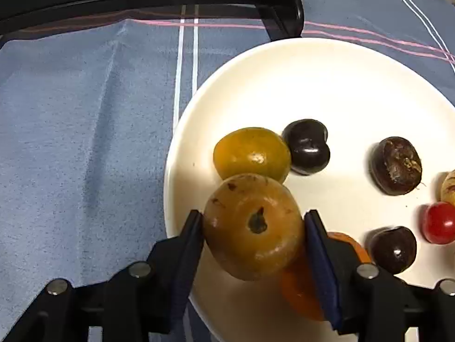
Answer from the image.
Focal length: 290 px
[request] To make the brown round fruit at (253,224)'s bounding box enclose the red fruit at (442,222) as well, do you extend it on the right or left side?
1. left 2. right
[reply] 2. right
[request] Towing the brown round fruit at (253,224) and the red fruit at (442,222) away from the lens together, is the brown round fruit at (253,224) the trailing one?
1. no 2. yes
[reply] 2. yes
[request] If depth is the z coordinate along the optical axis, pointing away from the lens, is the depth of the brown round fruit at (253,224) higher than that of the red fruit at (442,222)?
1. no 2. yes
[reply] 1. no
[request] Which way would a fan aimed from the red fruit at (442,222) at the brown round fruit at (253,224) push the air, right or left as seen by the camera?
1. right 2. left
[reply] 2. left
